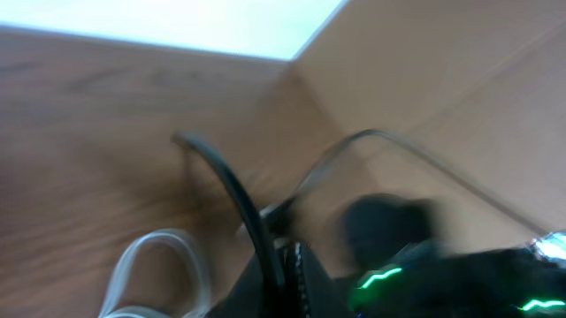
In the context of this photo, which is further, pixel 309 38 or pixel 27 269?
pixel 309 38

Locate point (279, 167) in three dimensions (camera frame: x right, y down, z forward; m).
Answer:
(-0.011, 0.017, 0.602)

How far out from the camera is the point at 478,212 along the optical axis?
77.2 centimetres

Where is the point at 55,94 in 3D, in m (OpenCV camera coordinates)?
(-0.296, -0.083, 0.366)

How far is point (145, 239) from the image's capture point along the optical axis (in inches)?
13.51

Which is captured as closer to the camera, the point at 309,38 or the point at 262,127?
the point at 262,127

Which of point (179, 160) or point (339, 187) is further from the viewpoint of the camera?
point (339, 187)

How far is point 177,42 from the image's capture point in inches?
22.89

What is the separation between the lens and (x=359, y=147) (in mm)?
910

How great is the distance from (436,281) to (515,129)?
731 mm

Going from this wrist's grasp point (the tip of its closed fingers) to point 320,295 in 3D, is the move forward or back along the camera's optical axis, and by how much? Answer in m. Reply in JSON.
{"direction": "back", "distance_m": 0.033}

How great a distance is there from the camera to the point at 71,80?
39.2 centimetres

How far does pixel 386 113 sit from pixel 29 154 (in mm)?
796

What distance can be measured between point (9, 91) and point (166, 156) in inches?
7.46

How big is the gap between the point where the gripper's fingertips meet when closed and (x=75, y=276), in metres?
0.29

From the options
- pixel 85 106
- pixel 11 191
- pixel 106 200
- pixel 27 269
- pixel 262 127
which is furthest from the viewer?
pixel 262 127

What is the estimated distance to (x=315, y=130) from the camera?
0.81 meters

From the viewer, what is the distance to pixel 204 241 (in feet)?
1.29

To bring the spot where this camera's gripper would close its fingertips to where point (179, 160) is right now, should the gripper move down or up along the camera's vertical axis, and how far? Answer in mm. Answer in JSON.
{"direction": "up", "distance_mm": 32}

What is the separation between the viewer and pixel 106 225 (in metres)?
0.32

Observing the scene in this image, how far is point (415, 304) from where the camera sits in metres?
0.15

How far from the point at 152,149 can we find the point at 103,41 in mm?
215

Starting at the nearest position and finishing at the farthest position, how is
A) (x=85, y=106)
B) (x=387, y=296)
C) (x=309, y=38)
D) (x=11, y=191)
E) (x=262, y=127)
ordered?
(x=387, y=296), (x=11, y=191), (x=85, y=106), (x=262, y=127), (x=309, y=38)

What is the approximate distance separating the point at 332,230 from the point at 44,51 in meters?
0.56

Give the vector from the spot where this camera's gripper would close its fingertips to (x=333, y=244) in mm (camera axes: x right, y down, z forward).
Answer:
(99, 138, 485)

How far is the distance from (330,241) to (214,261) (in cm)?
26.7

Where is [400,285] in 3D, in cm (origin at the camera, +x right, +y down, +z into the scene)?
(6.2, 6.9, 15.5)
